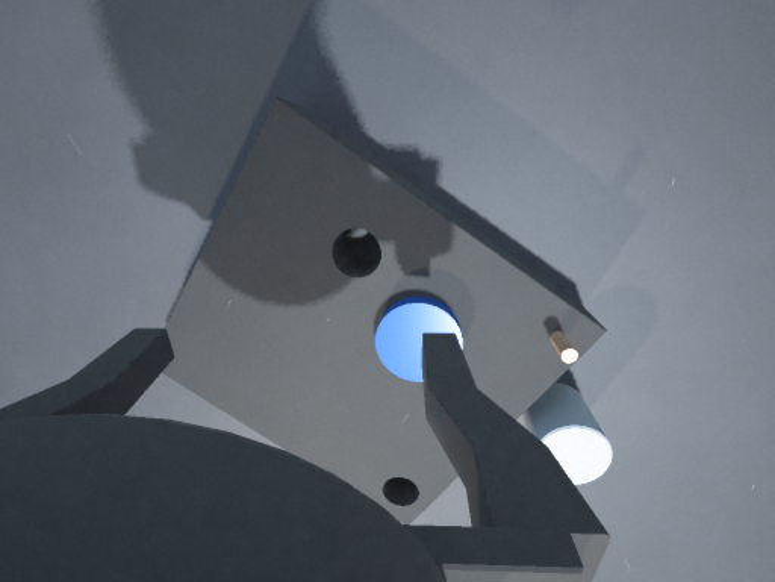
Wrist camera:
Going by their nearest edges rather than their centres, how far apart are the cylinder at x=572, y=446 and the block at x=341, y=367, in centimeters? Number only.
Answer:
1.0
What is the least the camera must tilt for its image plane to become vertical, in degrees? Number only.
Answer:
70
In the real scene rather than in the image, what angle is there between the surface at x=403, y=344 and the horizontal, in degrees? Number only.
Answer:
0
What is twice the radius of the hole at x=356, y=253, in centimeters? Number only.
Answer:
2.0
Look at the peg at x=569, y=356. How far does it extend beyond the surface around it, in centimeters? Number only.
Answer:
1.5
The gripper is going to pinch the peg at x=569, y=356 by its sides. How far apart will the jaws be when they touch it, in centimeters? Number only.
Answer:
0.5
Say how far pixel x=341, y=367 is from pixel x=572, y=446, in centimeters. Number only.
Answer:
10.0
